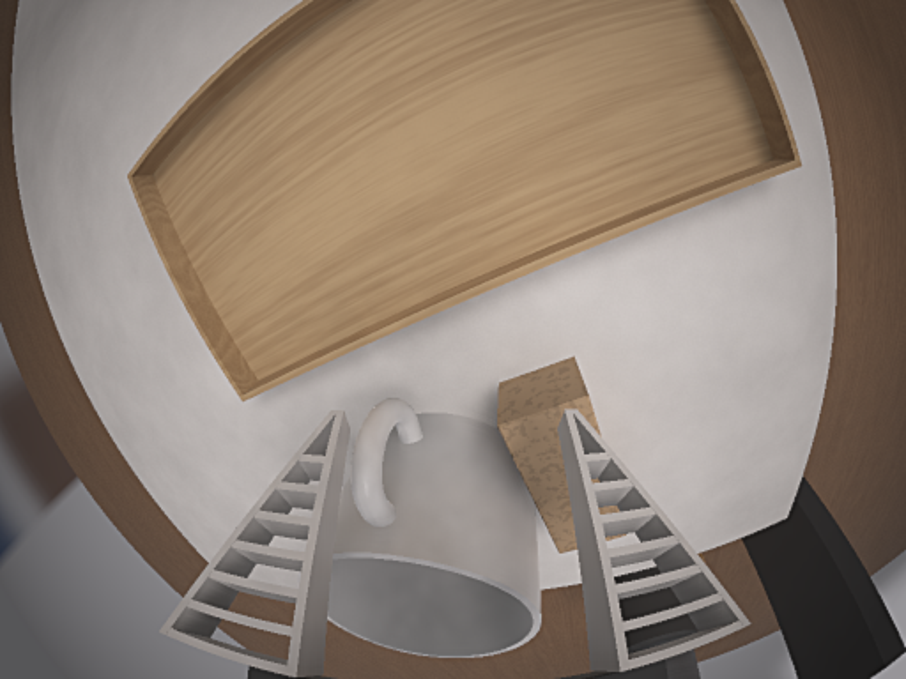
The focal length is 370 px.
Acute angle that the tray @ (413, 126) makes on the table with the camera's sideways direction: 26°
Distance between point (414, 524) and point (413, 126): 5 in
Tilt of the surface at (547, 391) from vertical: 0°
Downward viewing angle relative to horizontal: 66°
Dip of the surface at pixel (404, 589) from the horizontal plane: 89°
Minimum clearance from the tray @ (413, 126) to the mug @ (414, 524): 1 in
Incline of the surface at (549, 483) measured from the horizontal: 0°
